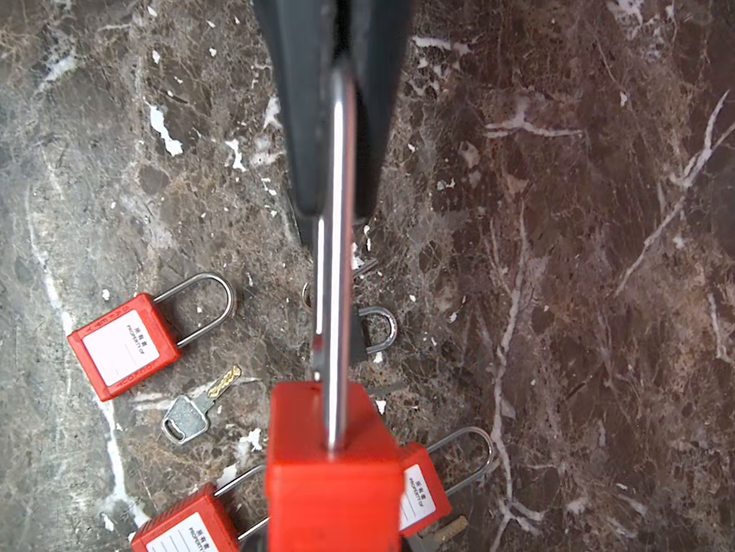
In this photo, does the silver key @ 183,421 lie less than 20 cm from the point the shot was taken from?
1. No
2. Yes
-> 1
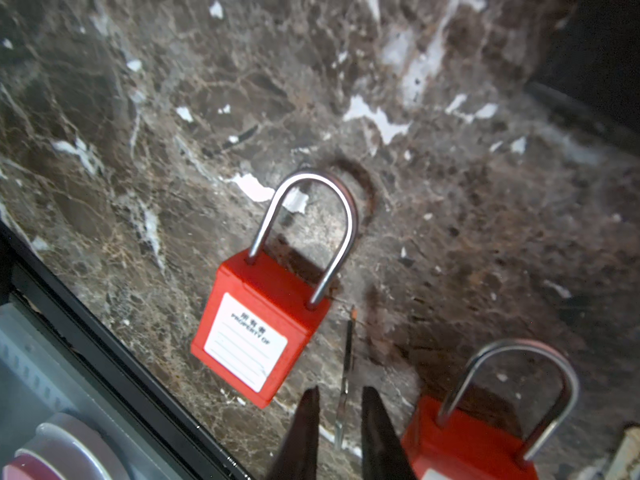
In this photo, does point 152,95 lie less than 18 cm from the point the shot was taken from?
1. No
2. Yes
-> 2
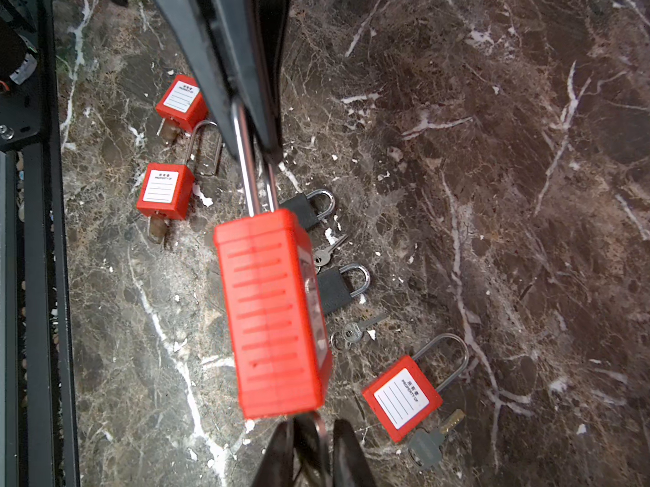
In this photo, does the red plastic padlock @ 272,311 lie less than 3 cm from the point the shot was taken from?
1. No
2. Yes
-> 1
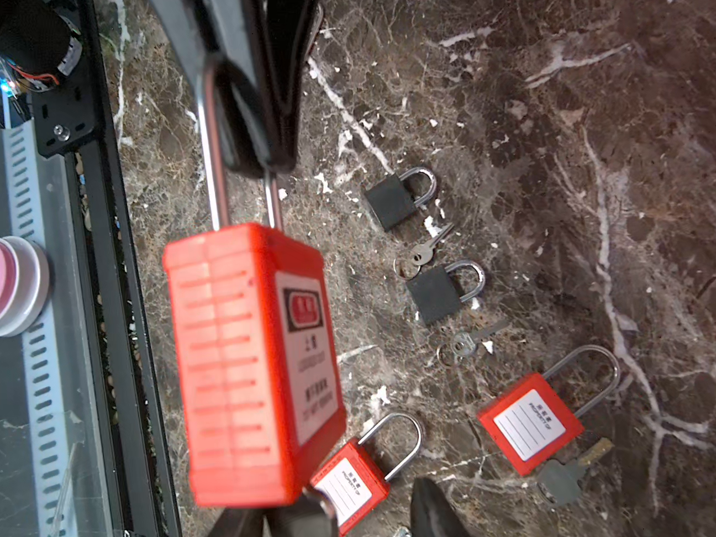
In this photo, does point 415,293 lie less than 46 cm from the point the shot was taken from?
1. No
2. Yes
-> 2
